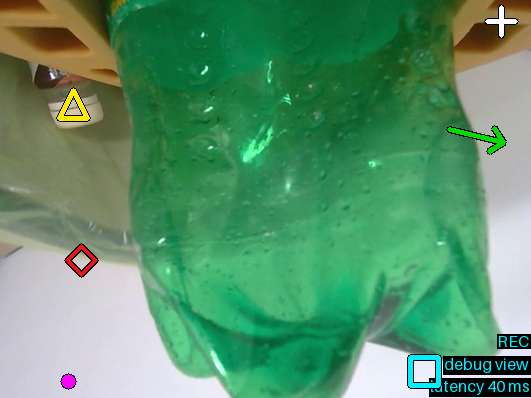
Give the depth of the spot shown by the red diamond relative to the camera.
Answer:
51.9cm
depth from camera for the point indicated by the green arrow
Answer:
31.8cm
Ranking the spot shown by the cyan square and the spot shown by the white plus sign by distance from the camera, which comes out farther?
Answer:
the spot shown by the cyan square
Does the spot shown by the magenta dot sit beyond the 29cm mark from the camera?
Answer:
yes
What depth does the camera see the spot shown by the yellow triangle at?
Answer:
22.7cm
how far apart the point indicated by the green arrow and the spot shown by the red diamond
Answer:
56.0cm
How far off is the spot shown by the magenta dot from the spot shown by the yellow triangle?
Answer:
34.5cm
